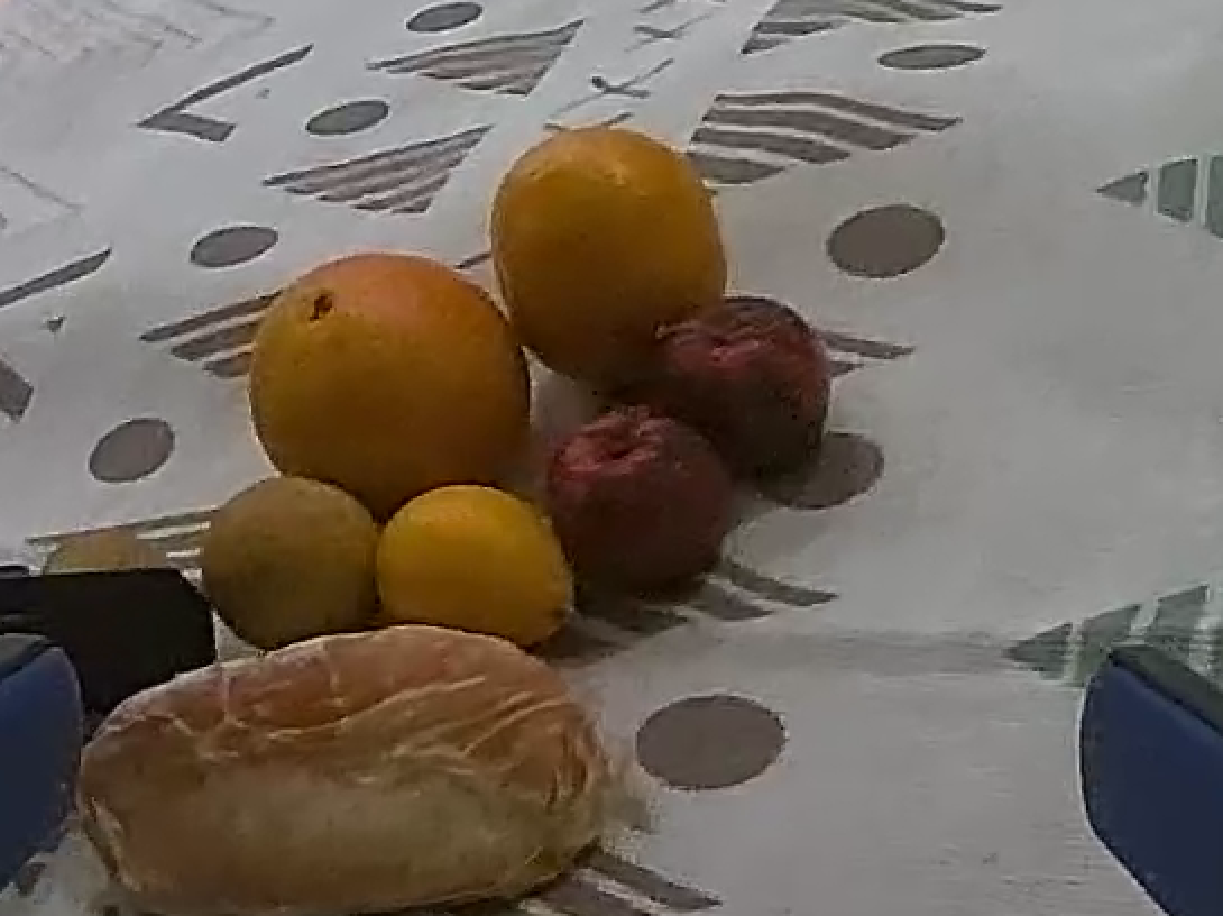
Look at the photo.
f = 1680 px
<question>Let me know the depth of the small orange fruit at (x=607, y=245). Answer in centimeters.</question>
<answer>Estimated at 24.3 centimeters.</answer>
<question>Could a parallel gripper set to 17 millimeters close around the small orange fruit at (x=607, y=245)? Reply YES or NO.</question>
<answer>NO.</answer>
